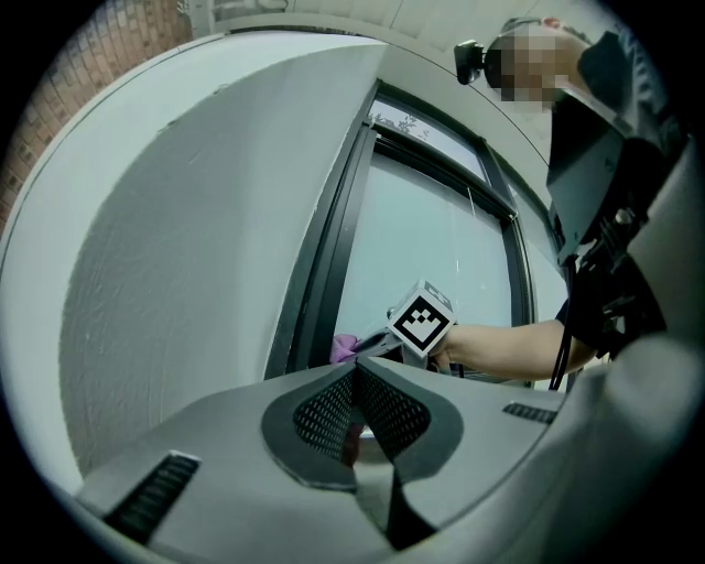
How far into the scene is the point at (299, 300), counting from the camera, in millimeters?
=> 268 millimeters
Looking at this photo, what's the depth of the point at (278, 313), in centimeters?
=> 25.4 centimeters
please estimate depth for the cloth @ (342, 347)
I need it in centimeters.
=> 29.2 centimeters
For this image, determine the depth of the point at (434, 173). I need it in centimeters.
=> 56.9 centimeters
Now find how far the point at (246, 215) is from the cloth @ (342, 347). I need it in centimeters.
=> 29.8 centimeters
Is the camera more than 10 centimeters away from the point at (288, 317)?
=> Yes
